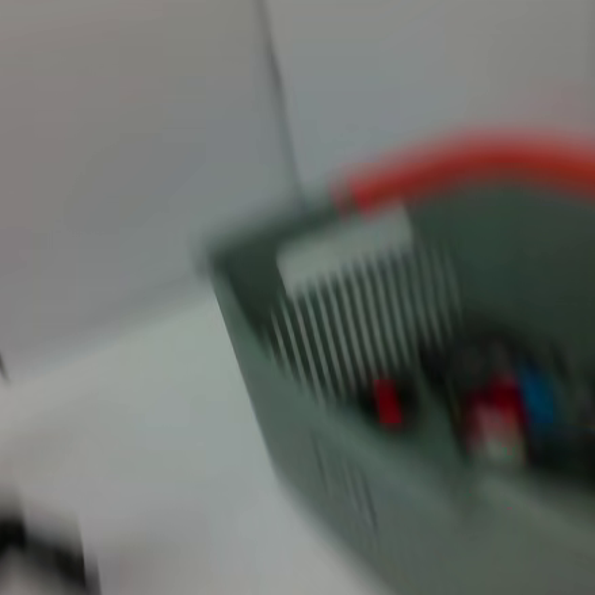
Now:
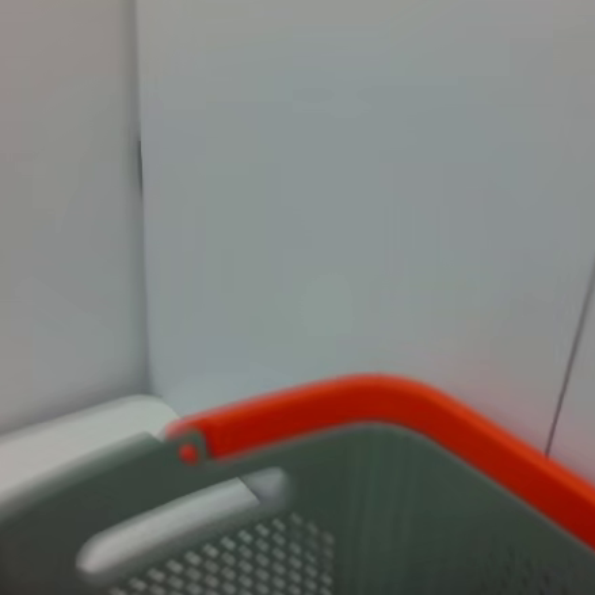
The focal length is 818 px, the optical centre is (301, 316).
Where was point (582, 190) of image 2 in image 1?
out of view
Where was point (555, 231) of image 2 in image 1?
out of view
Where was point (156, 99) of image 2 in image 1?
out of view
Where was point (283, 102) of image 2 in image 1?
out of view
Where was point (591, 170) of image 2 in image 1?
out of view
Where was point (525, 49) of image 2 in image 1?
out of view
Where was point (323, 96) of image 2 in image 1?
out of view
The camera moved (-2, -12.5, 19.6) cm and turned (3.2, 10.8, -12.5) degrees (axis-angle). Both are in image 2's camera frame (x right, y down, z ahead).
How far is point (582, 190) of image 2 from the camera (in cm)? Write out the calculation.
In image 1: out of view, so can't triangulate
Estimated depth ≈ 34.2 cm
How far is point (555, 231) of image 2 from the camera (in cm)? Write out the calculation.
In image 1: out of view, so can't triangulate
Estimated depth ≈ 35.8 cm
